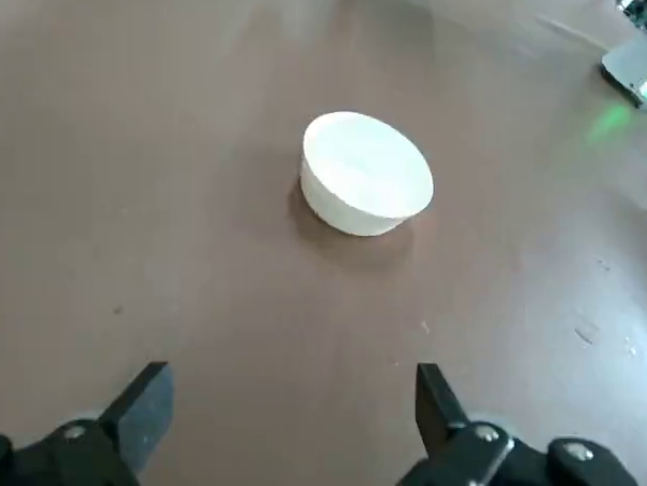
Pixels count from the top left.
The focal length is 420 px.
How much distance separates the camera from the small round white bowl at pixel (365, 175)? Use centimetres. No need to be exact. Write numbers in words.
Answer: forty centimetres
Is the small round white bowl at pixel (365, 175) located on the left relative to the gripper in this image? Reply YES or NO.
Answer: NO
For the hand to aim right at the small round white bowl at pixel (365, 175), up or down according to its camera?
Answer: up
